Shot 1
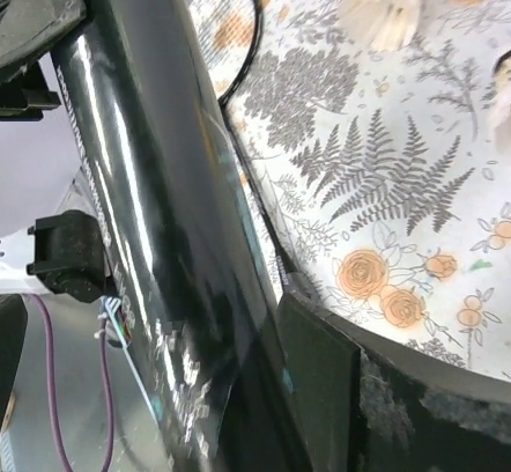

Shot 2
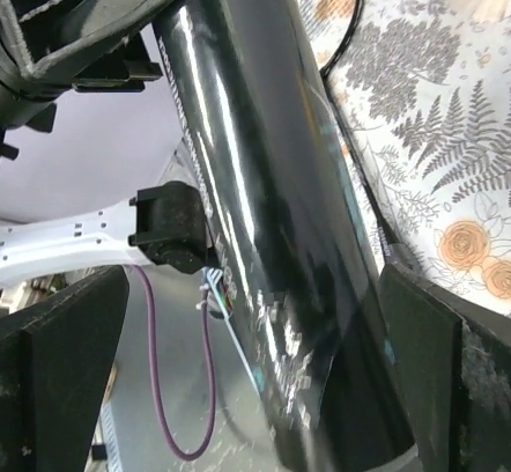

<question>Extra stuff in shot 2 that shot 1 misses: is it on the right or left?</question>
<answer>left</answer>
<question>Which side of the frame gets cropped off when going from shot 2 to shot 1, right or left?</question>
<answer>left</answer>
